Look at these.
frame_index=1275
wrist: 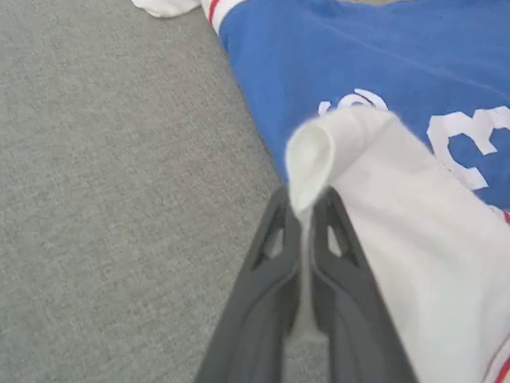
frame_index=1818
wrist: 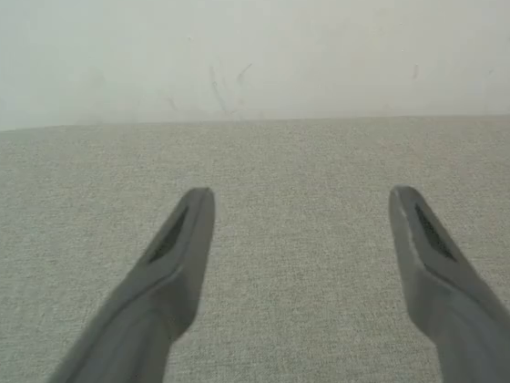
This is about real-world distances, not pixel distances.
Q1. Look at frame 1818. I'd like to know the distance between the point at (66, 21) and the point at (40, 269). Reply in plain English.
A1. The direct distance between the point at (66, 21) and the point at (40, 269) works out to 36.0 cm.

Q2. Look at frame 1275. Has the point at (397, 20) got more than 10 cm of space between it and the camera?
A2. Yes

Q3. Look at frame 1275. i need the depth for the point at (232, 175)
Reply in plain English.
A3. The point at (232, 175) lies at roughly 23.3 cm from the camera.

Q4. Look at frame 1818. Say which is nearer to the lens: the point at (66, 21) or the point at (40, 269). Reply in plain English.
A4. Comparing the point at (66, 21) and the point at (40, 269), the smaller distance from the camera belongs to the point at (40, 269).

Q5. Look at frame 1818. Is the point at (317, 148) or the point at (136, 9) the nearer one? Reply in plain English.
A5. Of the point at (317, 148) and the point at (136, 9), the one in front from the camera's view is the point at (317, 148).

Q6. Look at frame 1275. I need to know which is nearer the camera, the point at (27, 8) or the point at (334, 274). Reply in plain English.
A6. Between the point at (27, 8) and the point at (334, 274), the one closer to the camera is the point at (334, 274).

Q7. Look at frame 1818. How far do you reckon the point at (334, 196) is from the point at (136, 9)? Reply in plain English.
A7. The estimated distance from the point at (136, 9) to the point at (334, 196) is 35.7 cm.

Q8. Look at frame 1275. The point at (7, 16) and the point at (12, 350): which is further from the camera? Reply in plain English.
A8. Out of the point at (7, 16) and the point at (12, 350), the one further from the camera is the point at (7, 16).

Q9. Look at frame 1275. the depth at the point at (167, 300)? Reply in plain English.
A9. The z-distance from the camera to the point at (167, 300) is 20.1 cm.

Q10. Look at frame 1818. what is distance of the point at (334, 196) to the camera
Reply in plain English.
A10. The z-distance from the camera to the point at (334, 196) is 33.1 cm.

